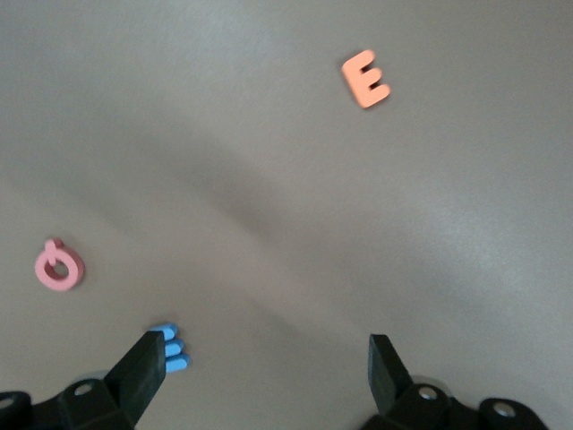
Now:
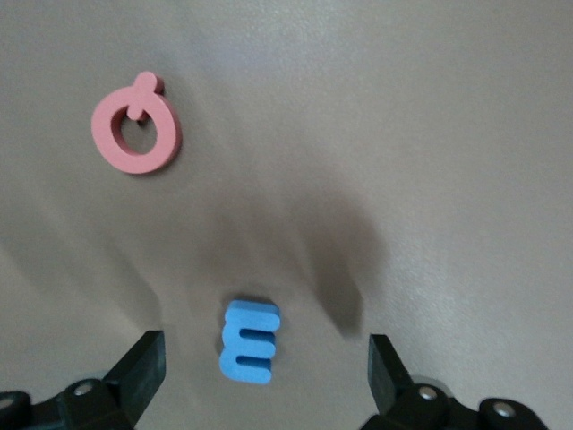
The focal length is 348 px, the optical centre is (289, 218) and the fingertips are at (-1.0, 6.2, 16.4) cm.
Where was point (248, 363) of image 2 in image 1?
[170, 360]
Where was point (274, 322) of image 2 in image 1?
[170, 333]
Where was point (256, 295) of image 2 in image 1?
[159, 321]
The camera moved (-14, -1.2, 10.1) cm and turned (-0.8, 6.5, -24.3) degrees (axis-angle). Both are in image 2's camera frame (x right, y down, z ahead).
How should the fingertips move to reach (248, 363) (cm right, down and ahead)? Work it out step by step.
In image 1: (170, 360)
Lens distortion: small
Corrected for the turn = (170, 360) rotated by (0.8, -6.5, 24.3) degrees = (75, 289)
Parallax in x = 75 − 248 = -173 px
Pixels from centre = 75 − 289 = -214 px
Depth = (focal length × move right − pixels from centre × move ahead) / parallax = (348 × (-14) − (-214) × 10.1) / (-173) = (-4872 − (-2161.4)) / (-173) = -2710.6 / (-173) = 15.7 cm
Right of the camera = (x − centre x) × depth / focal length = (248 − 289) × 15.7 / 348 = -1.8 cm
Down from the camera = (y − centre y) × depth / focal length = (363 − 218) × 15.7 / 348 = 6.5 cm
From the fingertips = (right, down, depth) − fingertips = (-1.8, 6.5, 15.7) − (-1.0, 6.2, 16.4) = (-0.8, 0.3, -0.7) cm
If I closed now, would that point be between the fingertips? yes
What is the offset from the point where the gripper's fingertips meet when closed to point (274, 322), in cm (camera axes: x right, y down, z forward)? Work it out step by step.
In image 1: (170, 333)
Lens distortion: small
Corrected for the turn = (170, 333) rotated by (0.8, -6.5, 24.3) degrees = (87, 263)
Parallax in x = 87 − 274 = -187 px
Pixels from centre = 87 − 289 = -202 px
Depth = (focal length × move right − pixels from centre × move ahead) / parallax = (348 × (-14) − (-202) × 10.1) / (-187) = (-4872 − (-2040.2)) / (-187) = -2831.8 / (-187) = 15.1 cm
Right of the camera = (x − centre x) × depth / focal length = (274 − 289) × 15.1 / 348 = -0.7 cm
Down from the camera = (y − centre y) × depth / focal length = (322 − 218) × 15.1 / 348 = 4.5 cm
From the fingertips = (right, down, depth) − fingertips = (-0.7, 4.5, 15.1) − (-1.0, 6.2, 16.4) = (0.3, -1.7, -1.3) cm
If I closed now, would that point be between the fingertips? maybe
